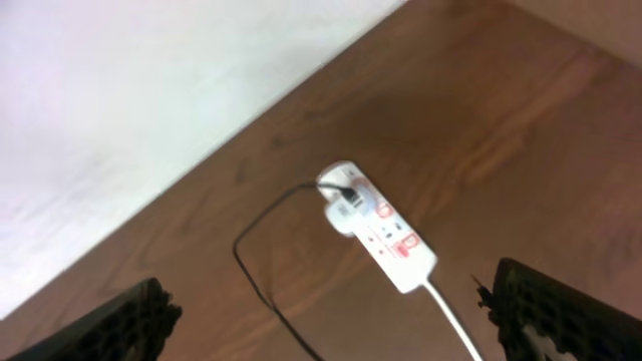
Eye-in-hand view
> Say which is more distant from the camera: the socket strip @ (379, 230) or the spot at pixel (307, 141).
My answer is the spot at pixel (307, 141).
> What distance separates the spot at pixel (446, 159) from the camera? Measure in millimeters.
It's roughly 482 mm from the lens.
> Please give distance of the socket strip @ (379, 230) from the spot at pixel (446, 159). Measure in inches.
Somewhere around 5.8 in.
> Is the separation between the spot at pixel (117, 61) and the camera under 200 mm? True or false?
False
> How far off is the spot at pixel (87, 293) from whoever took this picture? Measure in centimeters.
Depth: 61.3 cm.
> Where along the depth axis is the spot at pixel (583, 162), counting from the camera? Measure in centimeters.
About 41.7 cm.
